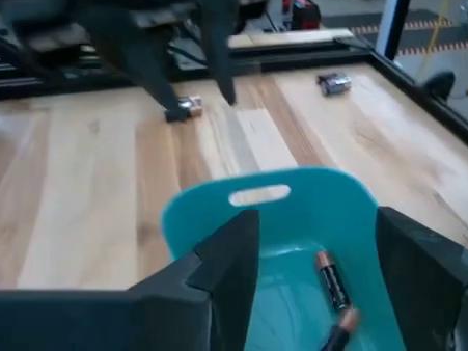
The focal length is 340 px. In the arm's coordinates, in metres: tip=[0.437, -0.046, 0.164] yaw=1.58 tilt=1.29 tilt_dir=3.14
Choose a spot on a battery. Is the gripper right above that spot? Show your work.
Battery: pixel (332, 281)
Spot straight below the gripper: below the picture
Error right in the picture ≈ 0.034 m
Error up in the picture ≈ 0.079 m
Picture right, in the arm's axes = (cos(yaw), sin(yaw)) = (cos(1.58), sin(1.58)) = (-0.009, 1.000)
Picture up, in the arm's axes = (-sin(yaw), cos(yaw)) = (-1.000, -0.009)
Move = error right × picture right + error up × picture up = 0.034 × (-0.009, 1.000) + 0.079 × (-1.000, -0.009) = (-0.079, 0.033) m
New position = tip + move = (0.437, -0.046) + (-0.079, 0.033) = (0.358, -0.013) m
Distance to move = √((-0.079)² + 0.033²) = 0.086 m
Lined up (within 0.02 m)? 0.086 ≥ 0.02, so no
